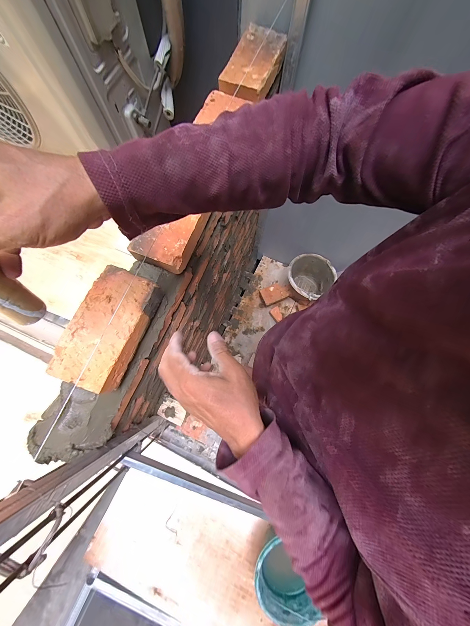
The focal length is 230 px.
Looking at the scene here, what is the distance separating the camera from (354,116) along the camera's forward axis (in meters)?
0.209

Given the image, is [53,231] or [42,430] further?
[42,430]

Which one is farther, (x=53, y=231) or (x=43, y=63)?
(x=43, y=63)

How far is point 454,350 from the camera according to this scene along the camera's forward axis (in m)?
0.139

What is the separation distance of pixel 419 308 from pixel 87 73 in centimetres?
69.0

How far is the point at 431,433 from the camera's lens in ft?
0.444

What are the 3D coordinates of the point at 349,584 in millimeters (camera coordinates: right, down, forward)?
(105, 249, 214)

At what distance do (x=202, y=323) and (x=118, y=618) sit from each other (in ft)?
3.978

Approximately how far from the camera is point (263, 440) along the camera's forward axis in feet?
0.776

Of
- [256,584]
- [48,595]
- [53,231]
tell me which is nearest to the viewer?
[53,231]

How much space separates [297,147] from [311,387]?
0.767 ft

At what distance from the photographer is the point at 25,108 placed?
20.94 inches

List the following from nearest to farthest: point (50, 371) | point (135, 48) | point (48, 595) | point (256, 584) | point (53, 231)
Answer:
point (53, 231)
point (50, 371)
point (135, 48)
point (256, 584)
point (48, 595)

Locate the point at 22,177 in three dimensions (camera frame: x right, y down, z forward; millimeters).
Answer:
(-132, -84, 145)

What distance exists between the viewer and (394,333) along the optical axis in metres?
0.183

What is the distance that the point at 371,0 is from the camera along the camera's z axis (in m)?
0.349

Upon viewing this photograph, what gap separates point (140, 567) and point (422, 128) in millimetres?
1501

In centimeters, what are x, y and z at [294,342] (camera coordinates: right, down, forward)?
(8.0, 4.0, 31.8)

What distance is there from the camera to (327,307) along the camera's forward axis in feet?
1.020

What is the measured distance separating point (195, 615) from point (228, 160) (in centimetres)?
147.8

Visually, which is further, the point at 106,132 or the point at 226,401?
the point at 106,132

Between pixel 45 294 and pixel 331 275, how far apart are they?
123.7 centimetres

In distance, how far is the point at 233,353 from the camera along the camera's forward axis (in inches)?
51.99
